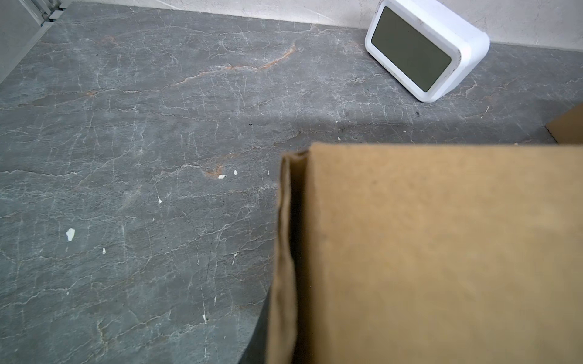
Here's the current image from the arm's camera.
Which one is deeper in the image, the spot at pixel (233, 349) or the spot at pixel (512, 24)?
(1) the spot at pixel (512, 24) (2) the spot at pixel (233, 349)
1
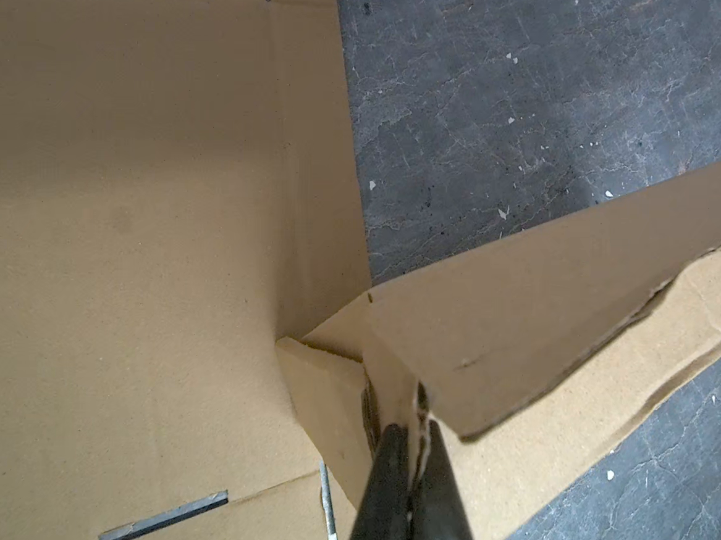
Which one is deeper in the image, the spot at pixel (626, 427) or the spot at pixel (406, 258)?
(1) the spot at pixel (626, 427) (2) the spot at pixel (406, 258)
2
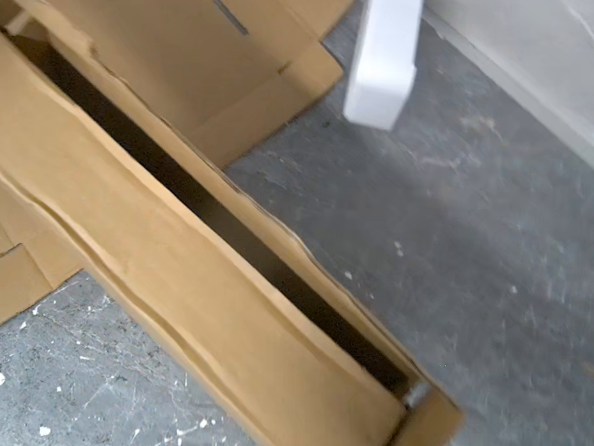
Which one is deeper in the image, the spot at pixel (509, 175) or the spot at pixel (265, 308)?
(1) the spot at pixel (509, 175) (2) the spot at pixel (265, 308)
1
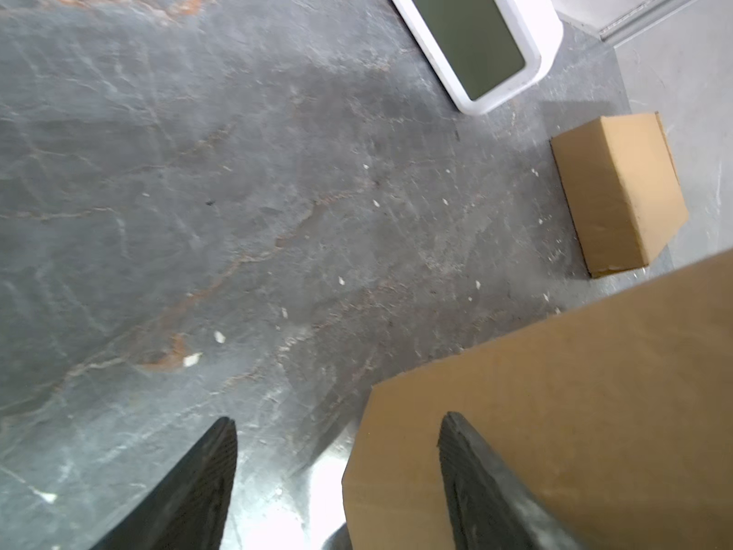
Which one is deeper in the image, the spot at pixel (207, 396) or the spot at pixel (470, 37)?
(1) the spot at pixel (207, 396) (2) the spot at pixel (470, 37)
2
